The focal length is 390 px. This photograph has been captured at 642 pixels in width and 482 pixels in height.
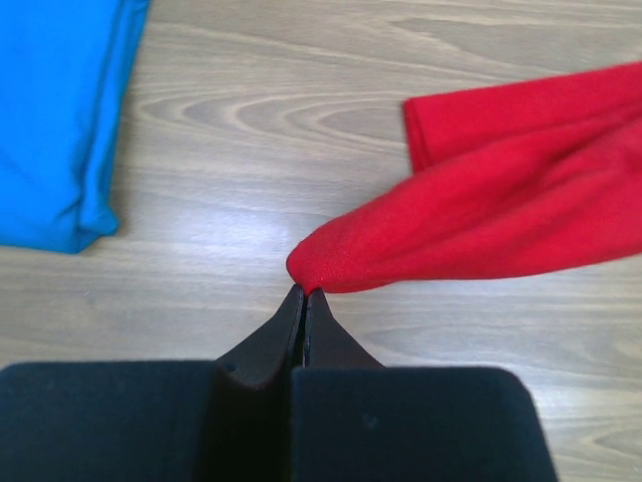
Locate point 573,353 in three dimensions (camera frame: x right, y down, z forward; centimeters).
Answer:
(17.5, 7.6, 27.3)

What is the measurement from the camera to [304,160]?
268mm

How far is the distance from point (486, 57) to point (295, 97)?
14.1 cm

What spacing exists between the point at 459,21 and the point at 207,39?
18.0 centimetres

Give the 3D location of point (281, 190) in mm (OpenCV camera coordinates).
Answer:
(-29, -37, 266)

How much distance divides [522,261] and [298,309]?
200 mm

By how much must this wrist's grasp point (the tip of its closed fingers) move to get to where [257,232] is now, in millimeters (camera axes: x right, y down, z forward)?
(-38, -28, 114)

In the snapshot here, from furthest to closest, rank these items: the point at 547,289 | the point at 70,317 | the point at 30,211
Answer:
the point at 547,289 > the point at 70,317 > the point at 30,211

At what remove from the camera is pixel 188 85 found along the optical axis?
265 millimetres

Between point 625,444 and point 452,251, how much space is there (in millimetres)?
187

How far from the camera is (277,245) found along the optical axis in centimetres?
26.4

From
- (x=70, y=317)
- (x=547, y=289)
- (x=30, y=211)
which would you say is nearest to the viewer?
(x=30, y=211)

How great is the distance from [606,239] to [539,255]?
51 mm

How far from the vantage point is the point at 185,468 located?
0.103ft

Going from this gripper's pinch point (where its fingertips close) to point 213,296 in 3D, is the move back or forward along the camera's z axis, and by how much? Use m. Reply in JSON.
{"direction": "forward", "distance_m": 0.110}

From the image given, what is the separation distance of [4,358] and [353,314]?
0.743ft

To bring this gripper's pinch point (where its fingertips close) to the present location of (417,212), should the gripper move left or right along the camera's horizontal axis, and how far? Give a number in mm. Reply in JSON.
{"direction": "right", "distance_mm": 67}

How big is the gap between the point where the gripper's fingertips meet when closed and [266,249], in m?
0.12

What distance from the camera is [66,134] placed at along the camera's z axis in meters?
0.23

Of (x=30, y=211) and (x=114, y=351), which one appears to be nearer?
(x=30, y=211)

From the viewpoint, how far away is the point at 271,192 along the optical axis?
0.870 feet

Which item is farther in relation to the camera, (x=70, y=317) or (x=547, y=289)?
(x=547, y=289)

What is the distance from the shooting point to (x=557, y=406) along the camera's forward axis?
0.887ft

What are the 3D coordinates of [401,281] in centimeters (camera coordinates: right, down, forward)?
(5.3, 2.4, 26.8)

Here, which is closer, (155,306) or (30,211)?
(30,211)

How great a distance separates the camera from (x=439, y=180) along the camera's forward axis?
25.4 cm

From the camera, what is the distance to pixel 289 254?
0.24 meters
